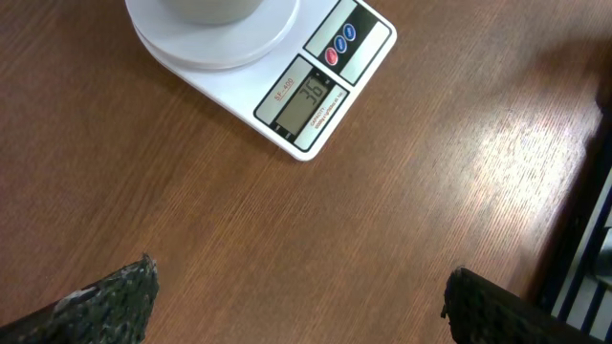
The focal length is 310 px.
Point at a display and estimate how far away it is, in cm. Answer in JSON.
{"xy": [309, 96], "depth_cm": 26.4}
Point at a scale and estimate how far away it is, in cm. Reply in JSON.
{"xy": [283, 65], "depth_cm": 26.3}
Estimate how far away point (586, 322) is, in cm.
25.2
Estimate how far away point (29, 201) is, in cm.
25.6
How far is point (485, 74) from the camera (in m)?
0.299
